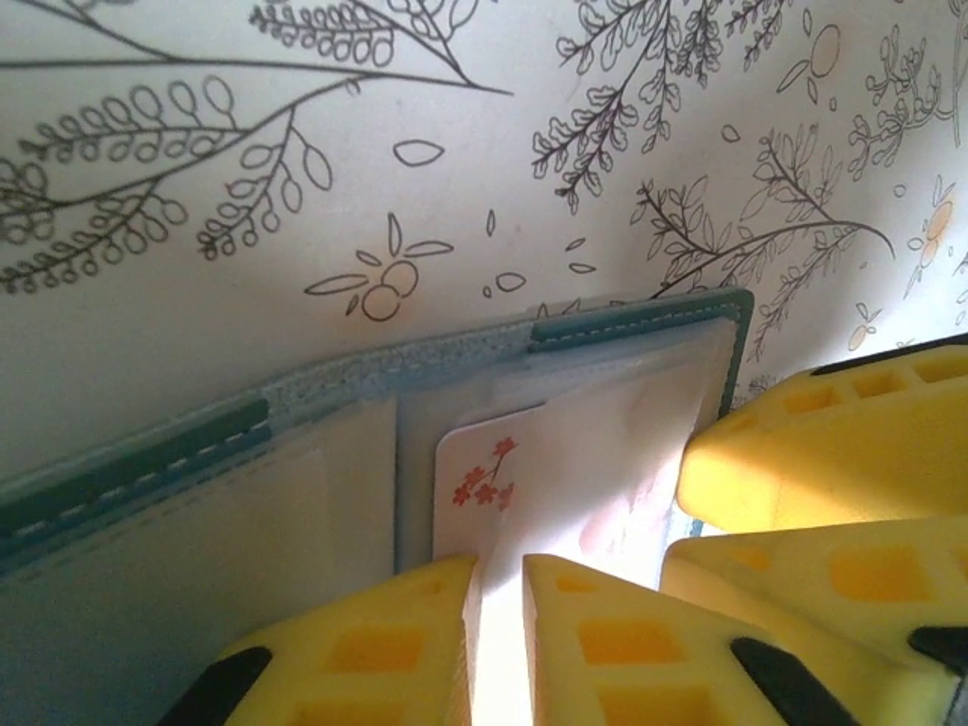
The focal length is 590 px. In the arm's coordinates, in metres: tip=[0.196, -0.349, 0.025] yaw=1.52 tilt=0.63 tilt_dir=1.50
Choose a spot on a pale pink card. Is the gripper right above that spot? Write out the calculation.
Pale pink card: pixel (505, 492)
Spot straight below the gripper: (491, 569)
Error right in the picture ≈ 0.003 m
Error up in the picture ≈ 0.013 m
Picture right, in the arm's axes = (cos(yaw), sin(yaw)) = (cos(1.52), sin(1.52)) = (0.051, 0.999)
Picture up, in the arm's axes = (-sin(yaw), cos(yaw)) = (-0.999, 0.051)
Move = error right · picture right + error up · picture up = 0.003 · (0.051, 0.999) + 0.013 · (-0.999, 0.051) = (-0.013, 0.004) m
Goal = tip + move = (0.196, -0.349) + (-0.013, 0.004) = (0.183, -0.345) m
Length of the move = √((-0.013)² + 0.004²) = 0.014 m
Lined up (within 0.02 m)? 0.014 < 0.02, so yes
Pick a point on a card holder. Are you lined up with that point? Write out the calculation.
Card holder: pixel (634, 321)
Spot straight below the gripper: (491, 569)
Error right in the picture ≈ 0.036 m
Error up in the picture ≈ 0.032 m
Picture right, in the arm's axes = (cos(yaw), sin(yaw)) = (cos(1.52), sin(1.52)) = (0.051, 0.999)
Picture up, in the arm's axes = (-sin(yaw), cos(yaw)) = (-0.999, 0.051)
Move = error right · picture right + error up · picture up = 0.036 · (0.051, 0.999) + 0.032 · (-0.999, 0.051) = (-0.030, 0.038) m
Goal = tip + move = (0.196, -0.349) + (-0.030, 0.038) = (0.166, -0.311) m
Length of the move = √((-0.030)² + 0.038²) = 0.048 m
Lined up (within 0.02 m)? 0.048 ≥ 0.02, so no
